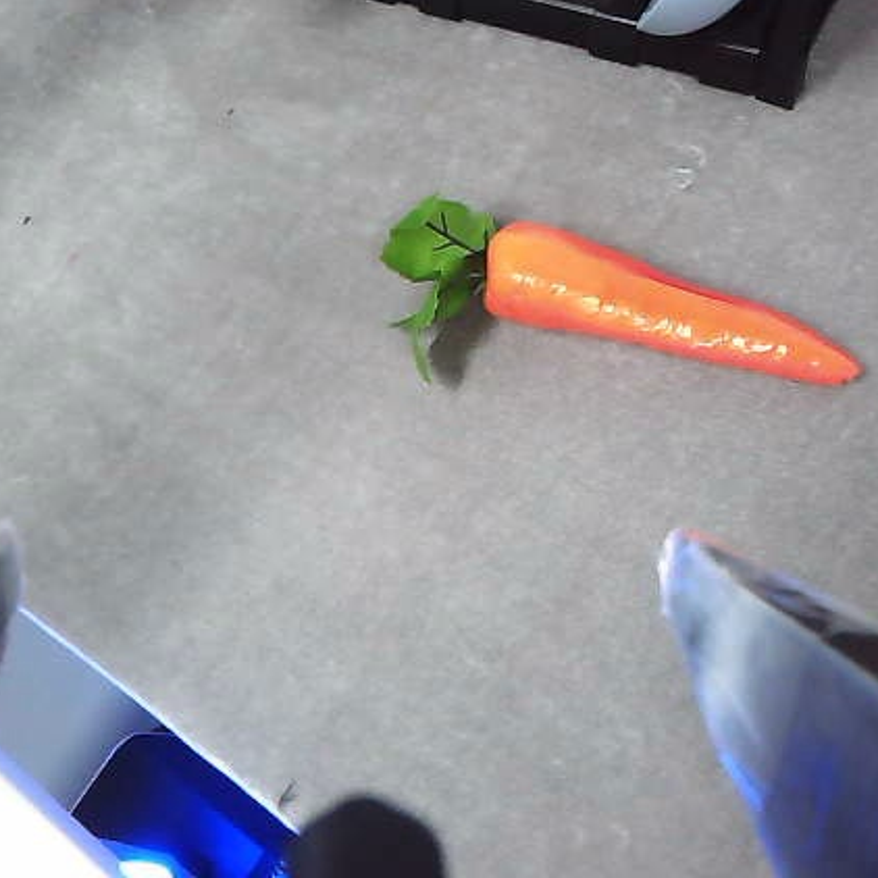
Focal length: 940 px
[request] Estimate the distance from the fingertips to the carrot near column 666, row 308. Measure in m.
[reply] 0.256 metres
